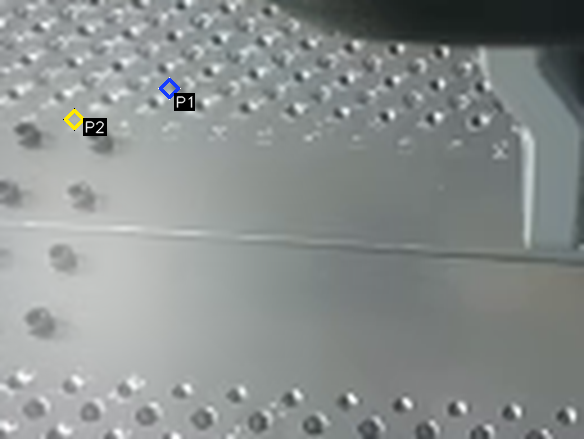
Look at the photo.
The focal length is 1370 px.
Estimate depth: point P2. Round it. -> About 24 inches.
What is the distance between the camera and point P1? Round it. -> Around 24 inches.
